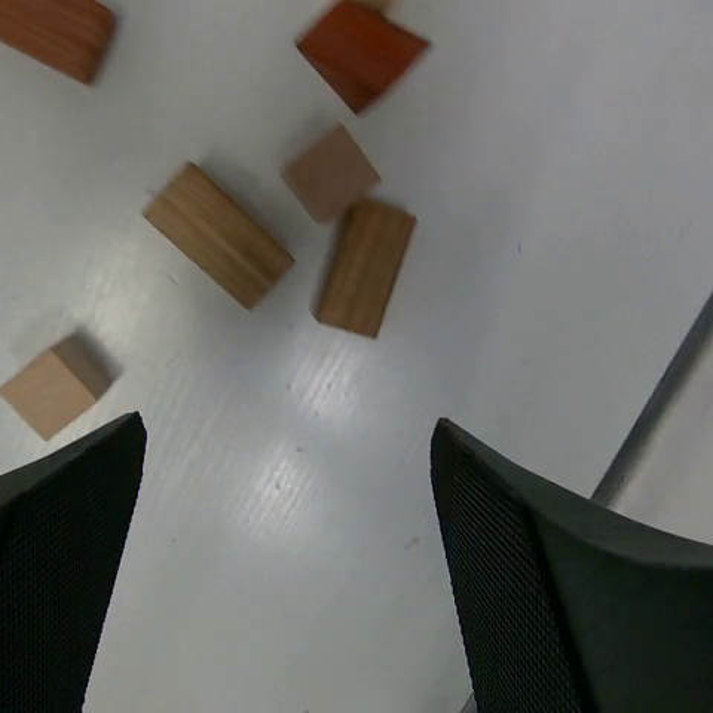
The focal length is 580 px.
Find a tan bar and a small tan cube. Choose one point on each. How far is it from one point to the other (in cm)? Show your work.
Tan bar: at (217, 235), depth ≈ 24.0 cm
Small tan cube: at (54, 386), depth ≈ 24.4 cm
Gap in the image plane ≈ 9.4 cm
Depth gap = 24.4 - 24.0 = 0.4 cm
Distance = √(gap in the image plane² + depth gap²) = √(9.4² + 0.4²) = 9.4 cm
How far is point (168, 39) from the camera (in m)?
0.248
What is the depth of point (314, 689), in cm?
32.8
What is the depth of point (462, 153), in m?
0.273
